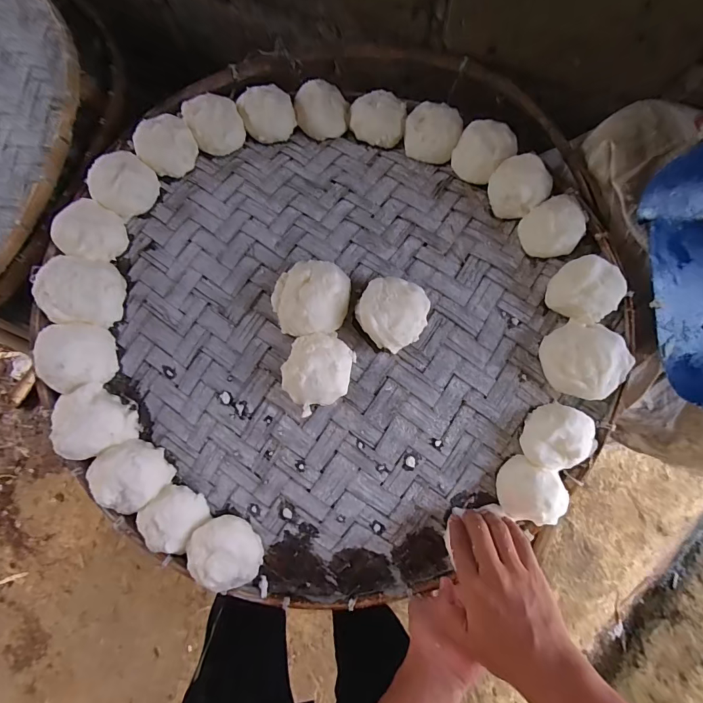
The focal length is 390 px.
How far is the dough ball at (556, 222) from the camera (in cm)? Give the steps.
Endpoints: (517, 226), (586, 226)
Real size ≈ 8.7 cm
Apparent size = 586 − 517 = 69 px
Depth = focal length × real size / apparent size = 390 × 8.7 / 69 = 49.2 cm
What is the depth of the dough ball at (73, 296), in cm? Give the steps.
Endpoints: (31, 292), (127, 292)
Real size ≈ 12.0 cm
Apparent size = 127 − 31 = 96 px
Depth = focal length × real size / apparent size = 390 × 12.0 / 96 = 48.8 cm
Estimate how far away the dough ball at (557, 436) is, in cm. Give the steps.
Endpoints: (518, 440), (596, 441)
Real size ≈ 8.9 cm
Apparent size = √((596 − 518)² + (441 − 440)²) = 78 px
Depth = focal length × real size / apparent size = 390 × 8.9 / 78 = 44.5 cm
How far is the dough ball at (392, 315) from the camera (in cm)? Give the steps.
Endpoints: (412, 282), (377, 347)
Real size ≈ 8.7 cm
Apparent size = √((412 − 377)² + (347 − 282)²) = 74 px
Depth = focal length × real size / apparent size = 390 × 8.7 / 74 = 45.9 cm
